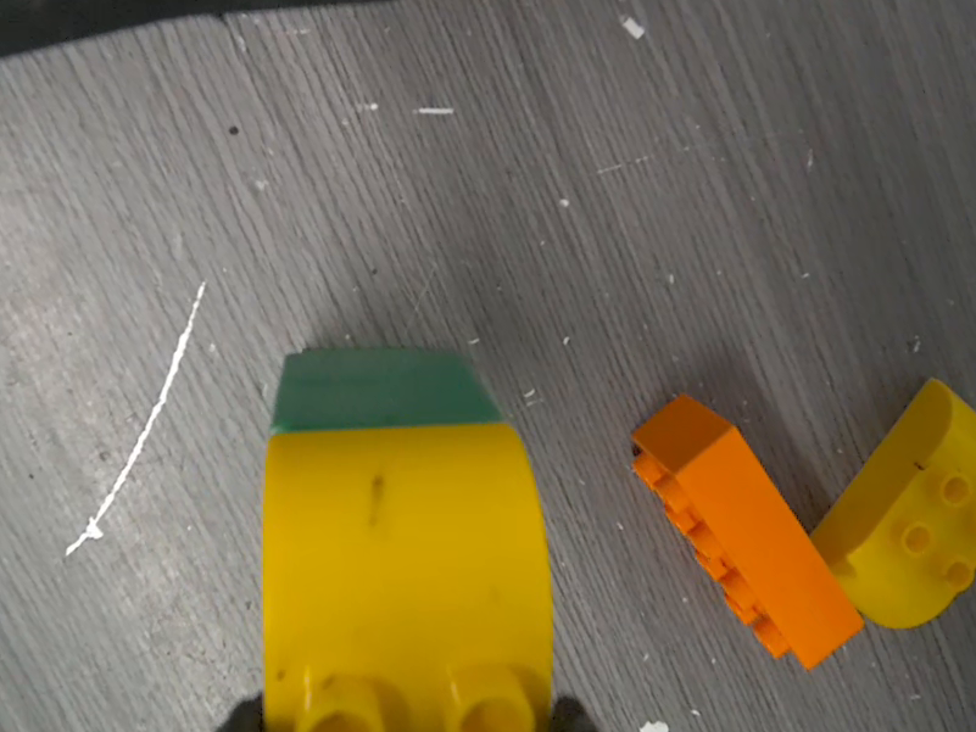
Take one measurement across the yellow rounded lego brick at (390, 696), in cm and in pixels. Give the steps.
Real size ≈ 3.1 cm
Endpoints: (264, 701), (549, 691)
Size in pixels = √((549 − 264)² + (701 − 691)²) = 285 px
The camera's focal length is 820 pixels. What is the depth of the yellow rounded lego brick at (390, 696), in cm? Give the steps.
Distance from the camera = focal length × real size / size in pixels = 820 × 3.1 / 285 = 8.9 cm
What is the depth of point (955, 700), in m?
0.248
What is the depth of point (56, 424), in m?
0.217
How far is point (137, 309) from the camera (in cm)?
21.5
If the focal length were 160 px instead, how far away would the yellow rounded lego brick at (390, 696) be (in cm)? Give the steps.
Distance from the camera = focal length × real size / size in pixels = 160 × 3.1 / 285 = 1.7 cm
